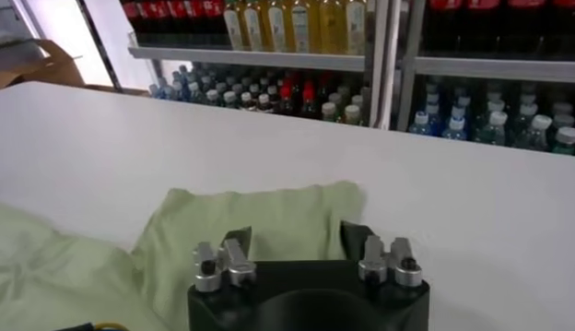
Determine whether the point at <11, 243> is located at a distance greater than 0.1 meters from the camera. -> Yes.
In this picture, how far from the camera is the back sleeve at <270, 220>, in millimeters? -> 244 millimeters.
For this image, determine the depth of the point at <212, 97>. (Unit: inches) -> 41.5 inches.
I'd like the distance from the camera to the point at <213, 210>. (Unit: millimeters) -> 261 millimeters.
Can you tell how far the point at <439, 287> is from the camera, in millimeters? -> 185 millimeters.
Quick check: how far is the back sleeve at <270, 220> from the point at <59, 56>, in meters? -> 2.844 meters.
